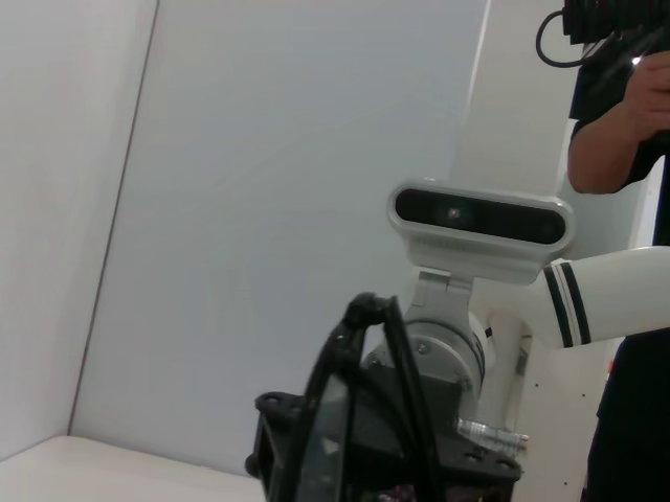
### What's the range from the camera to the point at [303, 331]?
The camera is 75.4 cm from the point at [303, 331].

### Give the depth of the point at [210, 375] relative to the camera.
It's roughly 76.6 cm from the lens.

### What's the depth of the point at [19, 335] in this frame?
Depth: 63.8 cm.

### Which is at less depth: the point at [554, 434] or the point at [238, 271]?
That would be the point at [238, 271].

